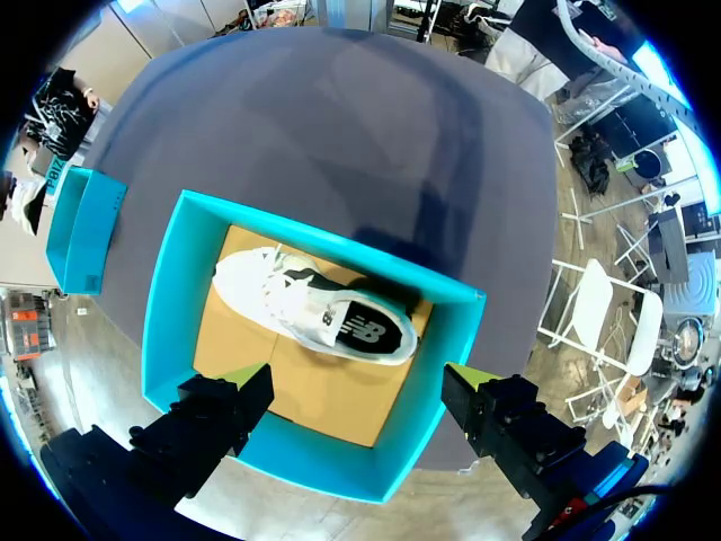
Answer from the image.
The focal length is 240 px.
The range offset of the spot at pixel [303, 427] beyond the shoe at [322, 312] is 84 mm.
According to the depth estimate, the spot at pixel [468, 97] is 388 mm from the camera.
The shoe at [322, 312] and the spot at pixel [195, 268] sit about 217 mm from each other.
